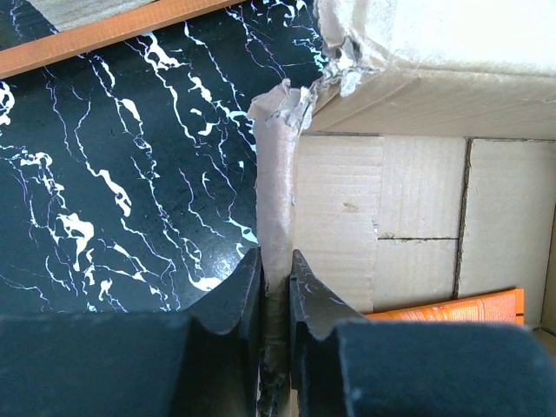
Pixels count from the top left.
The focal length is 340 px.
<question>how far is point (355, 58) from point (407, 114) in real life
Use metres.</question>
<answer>About 0.089 metres</answer>
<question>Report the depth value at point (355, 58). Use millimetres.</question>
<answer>About 94 millimetres</answer>
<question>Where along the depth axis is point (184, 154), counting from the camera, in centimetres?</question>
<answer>About 33.2 centimetres</answer>
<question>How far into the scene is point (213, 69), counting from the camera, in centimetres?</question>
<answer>About 33.1 centimetres</answer>
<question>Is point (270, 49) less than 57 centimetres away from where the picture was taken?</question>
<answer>Yes</answer>
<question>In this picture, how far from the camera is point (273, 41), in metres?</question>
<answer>About 0.331 metres</answer>
